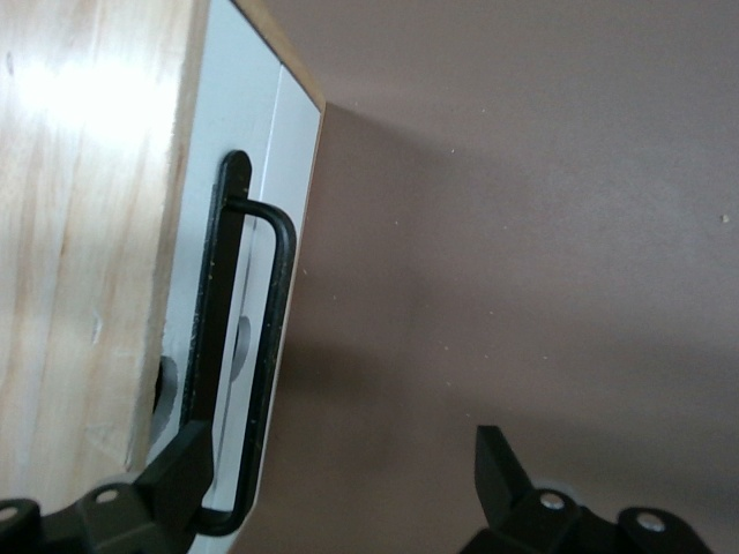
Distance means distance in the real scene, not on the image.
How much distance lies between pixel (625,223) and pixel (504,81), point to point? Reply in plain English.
About 14.2 cm apart.

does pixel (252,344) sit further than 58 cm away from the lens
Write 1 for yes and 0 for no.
0

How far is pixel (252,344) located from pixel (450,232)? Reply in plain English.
Estimated: 18.1 cm.

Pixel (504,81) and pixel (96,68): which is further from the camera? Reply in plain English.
Probably pixel (504,81).

